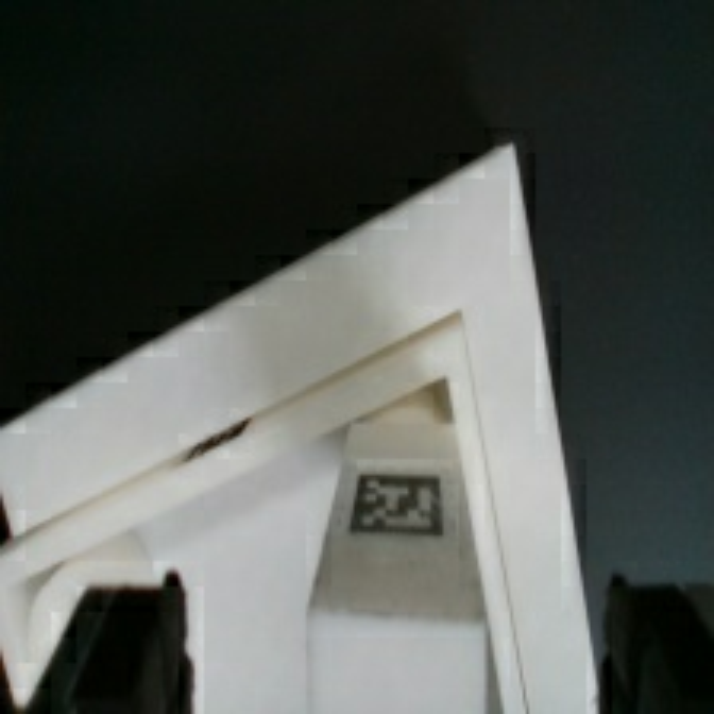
Distance of the spot at x=176, y=154 from the lens, in cm? Number only. -> 17.0
How much distance separates the camera from the spot at x=74, y=119, in cm? Number only. -> 17.3
Depth-wise, how much farther is the spot at x=4, y=231 than the spot at x=489, y=639, in cm? Number only. -> 3.4
Please tell me the depth of the spot at x=444, y=597 as seen from the camera. I need it in cm. Number only. -> 8.8
